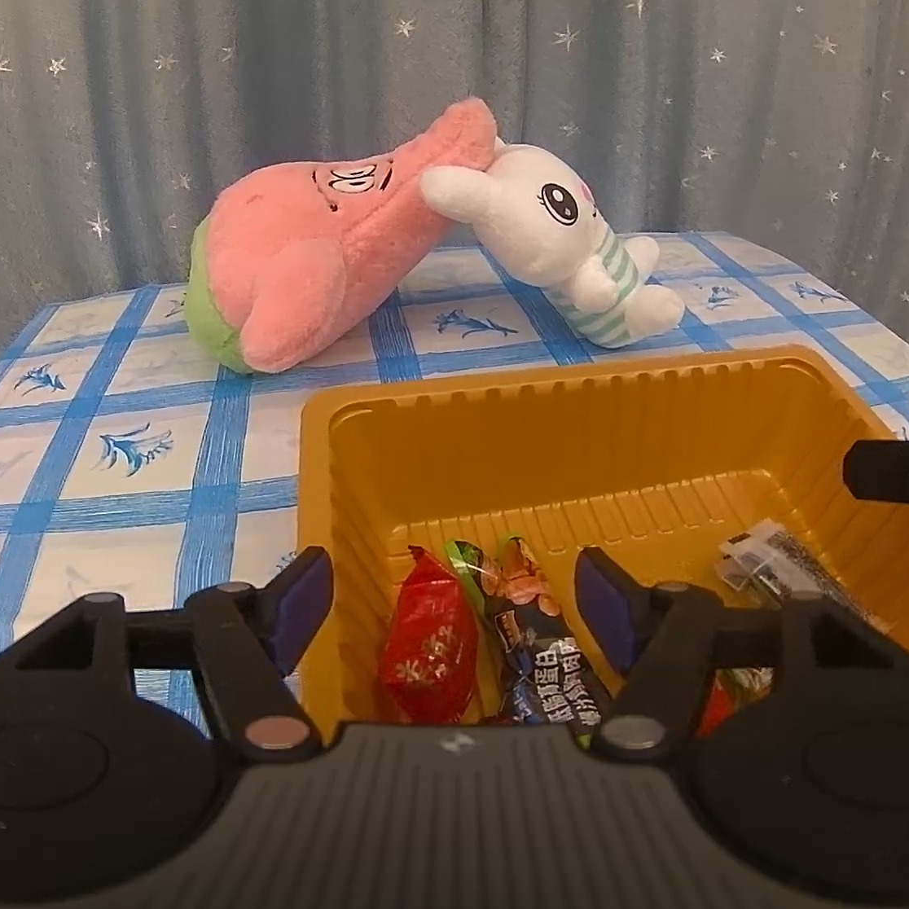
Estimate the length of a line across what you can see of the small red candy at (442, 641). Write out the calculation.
Real size ≈ 3.1 cm
Edge pixels: (390, 627), (477, 651)
Apparent size = √((477 - 390)² + (651 - 627)²) = 90 px
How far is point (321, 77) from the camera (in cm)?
57.9
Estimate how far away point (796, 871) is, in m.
0.035
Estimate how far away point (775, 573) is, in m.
0.232
